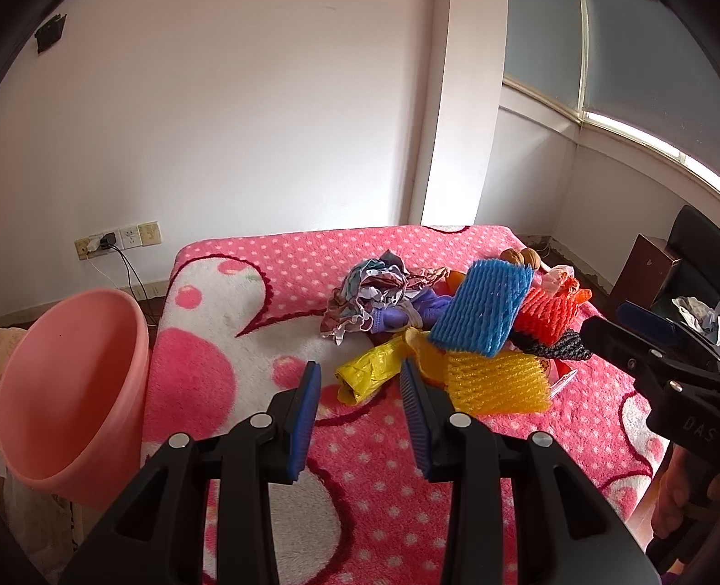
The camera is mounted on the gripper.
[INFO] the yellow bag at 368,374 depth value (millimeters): 178
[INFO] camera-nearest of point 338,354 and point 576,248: point 338,354
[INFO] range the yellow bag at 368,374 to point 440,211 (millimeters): 976
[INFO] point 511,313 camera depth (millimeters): 173
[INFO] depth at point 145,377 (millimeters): 156
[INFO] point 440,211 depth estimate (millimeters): 1028
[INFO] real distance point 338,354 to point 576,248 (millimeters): 1987
